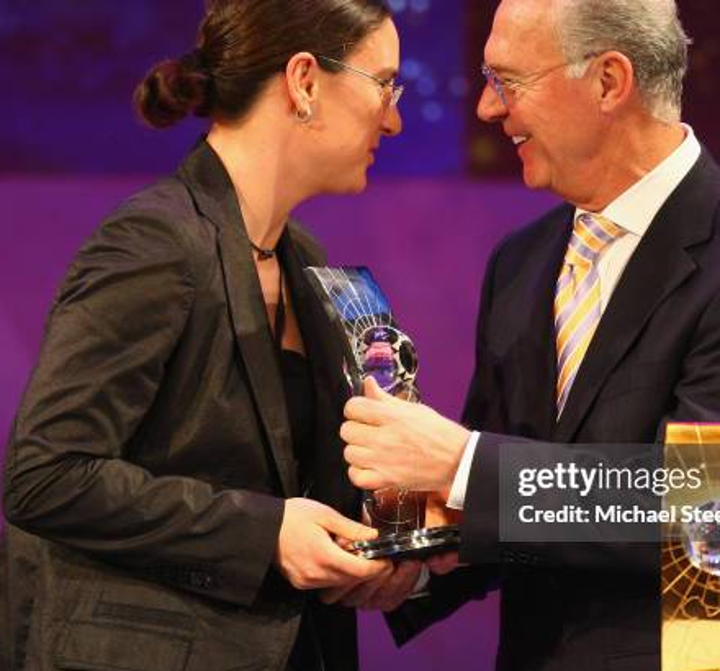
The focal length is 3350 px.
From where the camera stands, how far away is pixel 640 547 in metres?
4.37

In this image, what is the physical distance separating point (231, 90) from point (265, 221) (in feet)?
0.67

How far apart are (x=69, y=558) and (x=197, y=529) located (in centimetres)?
25

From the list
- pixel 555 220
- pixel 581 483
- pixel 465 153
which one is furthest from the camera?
pixel 465 153

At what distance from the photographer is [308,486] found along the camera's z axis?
4.81 meters

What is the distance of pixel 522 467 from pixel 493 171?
4643 mm

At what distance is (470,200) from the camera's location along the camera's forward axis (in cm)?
895

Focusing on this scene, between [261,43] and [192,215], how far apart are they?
37 centimetres

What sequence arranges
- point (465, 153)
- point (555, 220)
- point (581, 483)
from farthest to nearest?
point (465, 153)
point (555, 220)
point (581, 483)

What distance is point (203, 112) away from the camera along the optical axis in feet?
16.2

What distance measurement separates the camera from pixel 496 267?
5474 mm

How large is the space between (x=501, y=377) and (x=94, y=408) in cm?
100

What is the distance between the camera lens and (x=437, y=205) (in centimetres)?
894

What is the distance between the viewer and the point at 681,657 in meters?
3.43

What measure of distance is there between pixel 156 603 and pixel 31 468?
0.29 meters

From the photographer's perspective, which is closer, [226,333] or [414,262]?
[226,333]

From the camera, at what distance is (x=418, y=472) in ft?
14.5

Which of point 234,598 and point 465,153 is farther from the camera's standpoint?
point 465,153

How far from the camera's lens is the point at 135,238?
14.5 ft

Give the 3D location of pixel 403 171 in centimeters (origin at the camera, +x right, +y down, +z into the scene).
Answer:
(12, -44, 894)

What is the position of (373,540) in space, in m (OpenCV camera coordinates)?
(0.02, 0.27, 4.41)

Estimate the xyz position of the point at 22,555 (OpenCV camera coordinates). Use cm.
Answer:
(-48, 31, 472)
